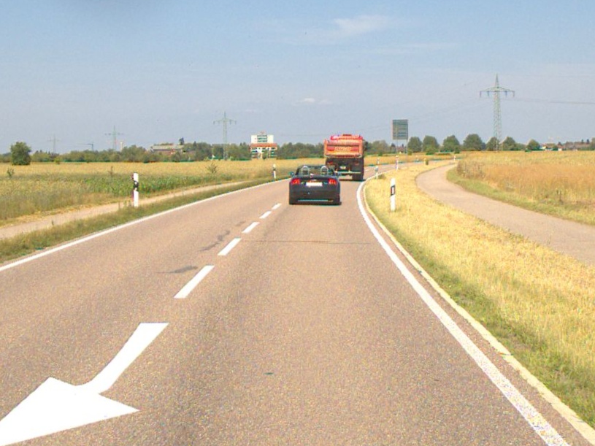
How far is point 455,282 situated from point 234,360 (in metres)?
6.44

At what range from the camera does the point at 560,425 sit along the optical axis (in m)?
7.00

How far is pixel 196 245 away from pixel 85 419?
13646 mm

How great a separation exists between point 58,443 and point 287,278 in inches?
349

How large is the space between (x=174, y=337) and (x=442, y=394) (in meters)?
3.14

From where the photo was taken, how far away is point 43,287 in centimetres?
1397

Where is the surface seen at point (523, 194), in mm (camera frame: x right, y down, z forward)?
(9699, -1178, 50593)

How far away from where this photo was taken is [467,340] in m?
10.3

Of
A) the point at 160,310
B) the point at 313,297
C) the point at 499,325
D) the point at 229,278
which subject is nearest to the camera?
the point at 499,325

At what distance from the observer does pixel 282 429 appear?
22.3 ft

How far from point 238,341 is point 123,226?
16.8 m

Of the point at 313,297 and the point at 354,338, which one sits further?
the point at 313,297

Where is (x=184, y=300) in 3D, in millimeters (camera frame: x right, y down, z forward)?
(-1219, 788, 12755)

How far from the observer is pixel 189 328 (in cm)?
1080

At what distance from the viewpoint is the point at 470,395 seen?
7.81m

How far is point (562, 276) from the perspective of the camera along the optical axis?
52.9 ft

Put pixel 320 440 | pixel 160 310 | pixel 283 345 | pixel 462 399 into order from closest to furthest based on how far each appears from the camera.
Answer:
pixel 320 440, pixel 462 399, pixel 283 345, pixel 160 310

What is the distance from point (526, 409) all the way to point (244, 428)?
5.89ft

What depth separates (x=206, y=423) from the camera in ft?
23.0

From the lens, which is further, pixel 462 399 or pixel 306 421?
pixel 462 399

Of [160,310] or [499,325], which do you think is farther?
[160,310]

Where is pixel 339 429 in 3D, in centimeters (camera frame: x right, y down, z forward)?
(24, 112, 676)

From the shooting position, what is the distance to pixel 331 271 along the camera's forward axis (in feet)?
53.0
